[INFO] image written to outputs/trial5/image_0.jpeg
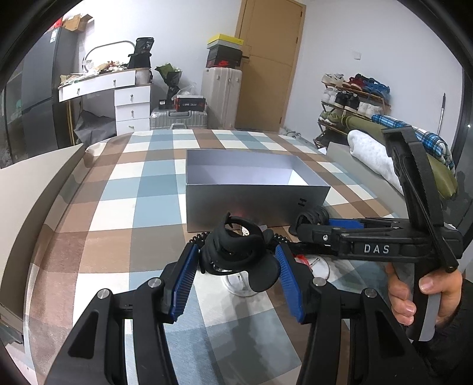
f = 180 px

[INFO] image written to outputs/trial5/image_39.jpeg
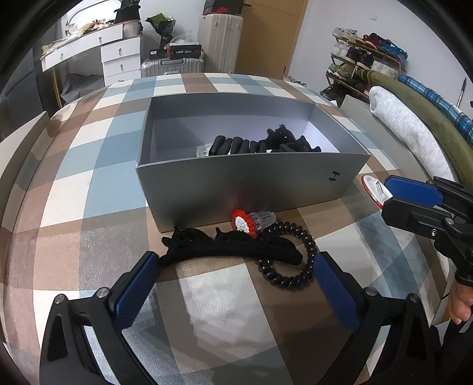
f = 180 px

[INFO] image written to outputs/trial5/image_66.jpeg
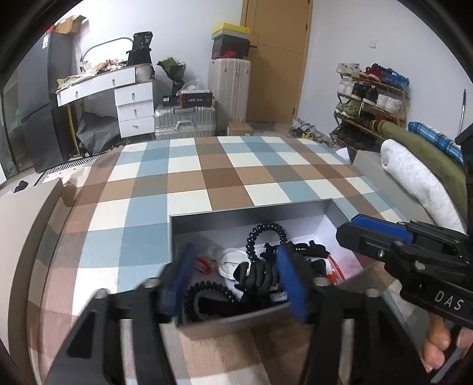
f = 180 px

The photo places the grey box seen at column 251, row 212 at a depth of 17.3cm.
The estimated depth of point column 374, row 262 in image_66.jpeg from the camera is 12.7cm.
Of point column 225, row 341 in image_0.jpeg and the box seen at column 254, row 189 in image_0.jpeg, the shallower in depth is point column 225, row 341 in image_0.jpeg.
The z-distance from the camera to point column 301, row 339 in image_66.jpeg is 12.9cm.
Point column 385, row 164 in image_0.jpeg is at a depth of 33.3cm.
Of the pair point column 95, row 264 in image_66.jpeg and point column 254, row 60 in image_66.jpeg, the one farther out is point column 254, row 60 in image_66.jpeg.
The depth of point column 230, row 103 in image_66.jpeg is 141.7cm.
